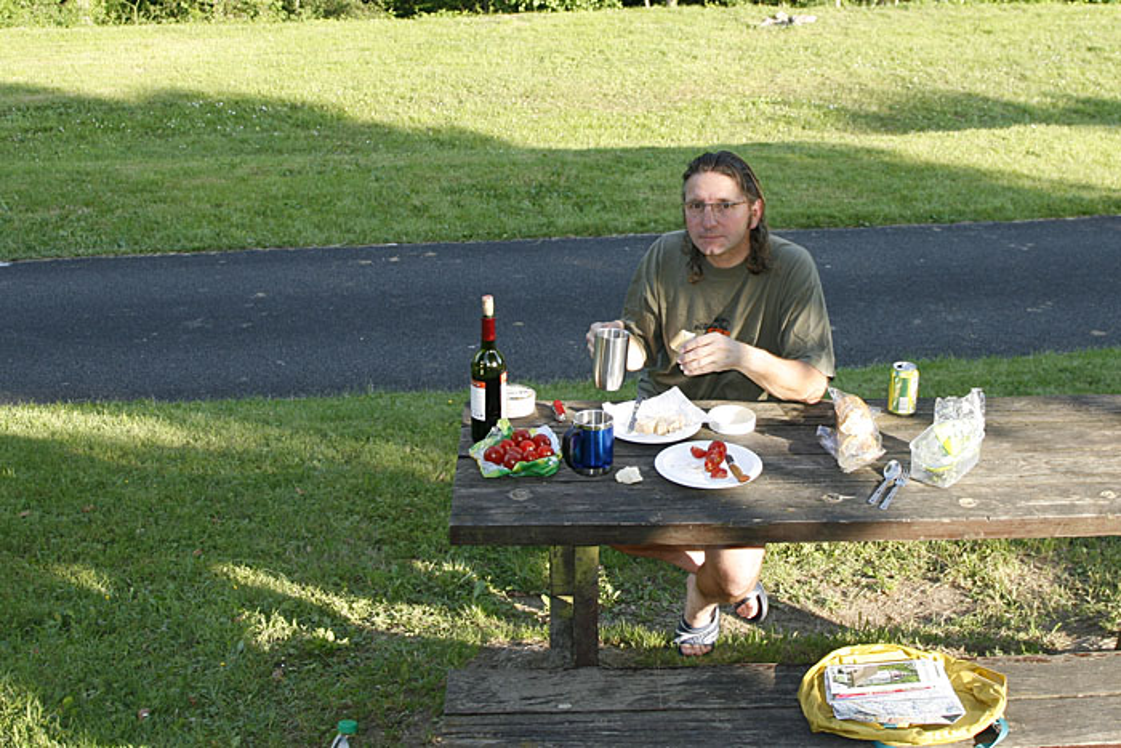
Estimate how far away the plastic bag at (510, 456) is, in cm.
289.8
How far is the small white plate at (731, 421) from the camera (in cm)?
320.3
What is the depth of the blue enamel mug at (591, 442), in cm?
288.3
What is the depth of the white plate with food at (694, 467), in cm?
293.0
